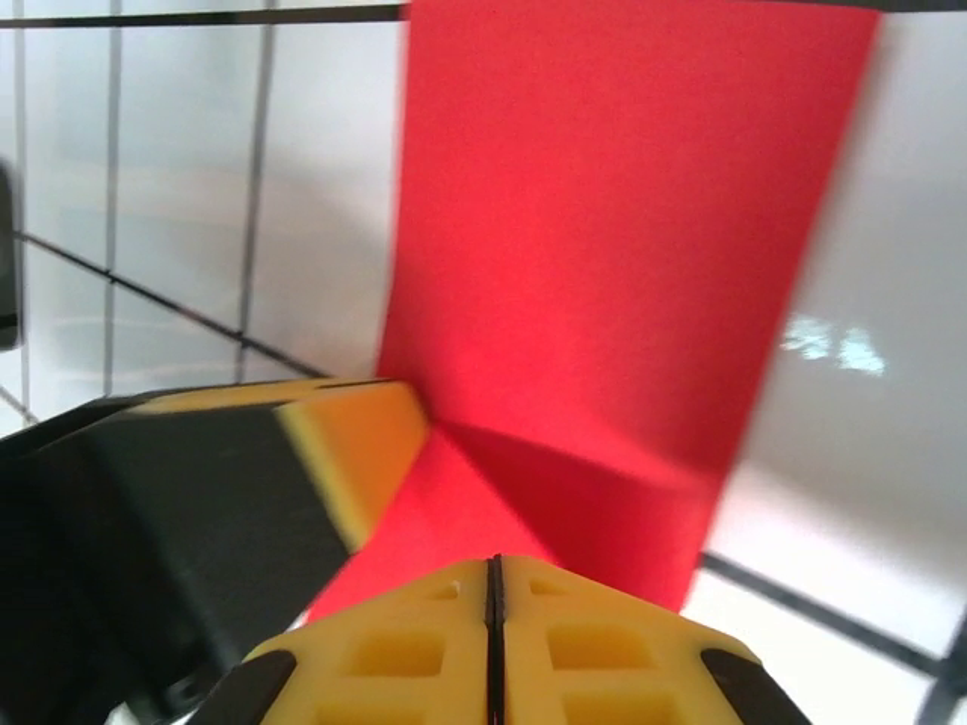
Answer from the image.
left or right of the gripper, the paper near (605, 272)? Right.
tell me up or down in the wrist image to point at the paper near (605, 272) Up.
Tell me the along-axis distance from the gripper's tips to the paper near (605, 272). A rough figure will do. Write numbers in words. Five centimetres.
